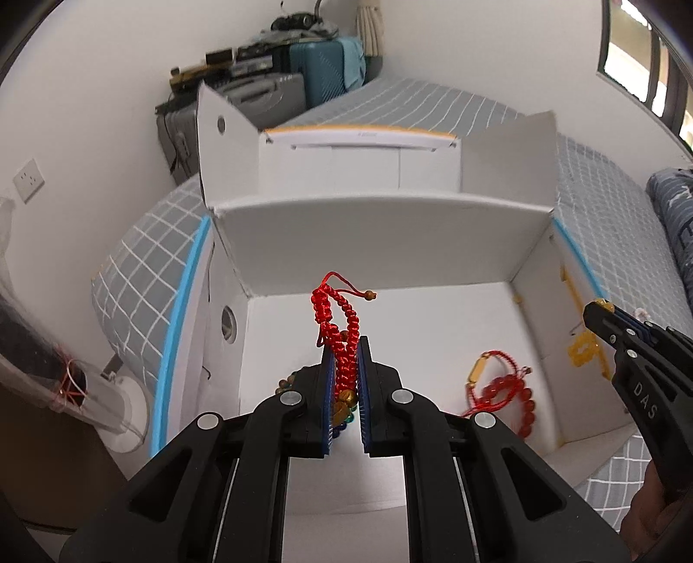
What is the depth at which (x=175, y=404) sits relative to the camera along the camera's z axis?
113 millimetres

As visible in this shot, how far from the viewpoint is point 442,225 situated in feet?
0.737

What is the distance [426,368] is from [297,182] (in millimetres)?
328

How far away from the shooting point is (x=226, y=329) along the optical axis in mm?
216

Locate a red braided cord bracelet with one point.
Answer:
[342,328]

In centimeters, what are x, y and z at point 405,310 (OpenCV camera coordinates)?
(6.4, 2.7, 27.8)

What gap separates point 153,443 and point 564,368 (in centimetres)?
34.4

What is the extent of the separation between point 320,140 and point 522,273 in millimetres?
352

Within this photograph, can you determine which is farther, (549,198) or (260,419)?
(549,198)

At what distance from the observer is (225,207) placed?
0.190m

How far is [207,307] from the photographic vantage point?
0.177 m

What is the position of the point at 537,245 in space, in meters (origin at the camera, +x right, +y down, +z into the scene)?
(0.221, -0.045, 0.245)

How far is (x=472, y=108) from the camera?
75.8 centimetres

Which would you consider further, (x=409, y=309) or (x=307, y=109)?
(x=307, y=109)

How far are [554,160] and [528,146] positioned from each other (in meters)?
0.050

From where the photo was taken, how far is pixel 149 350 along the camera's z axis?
0.803 feet

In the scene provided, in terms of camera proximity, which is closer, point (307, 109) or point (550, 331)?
point (550, 331)

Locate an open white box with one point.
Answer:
(382,243)

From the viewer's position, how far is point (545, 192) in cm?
22.1
